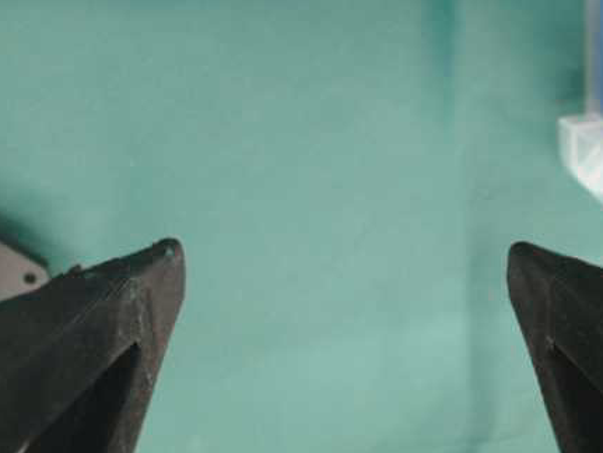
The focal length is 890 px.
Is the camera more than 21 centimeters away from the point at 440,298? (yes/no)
yes
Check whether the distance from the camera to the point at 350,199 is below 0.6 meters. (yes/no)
yes
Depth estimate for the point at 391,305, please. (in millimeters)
423 millimeters
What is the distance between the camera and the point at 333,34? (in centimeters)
37.2 centimeters
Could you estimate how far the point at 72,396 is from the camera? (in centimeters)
11.2 centimeters
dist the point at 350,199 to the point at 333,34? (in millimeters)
74 millimeters
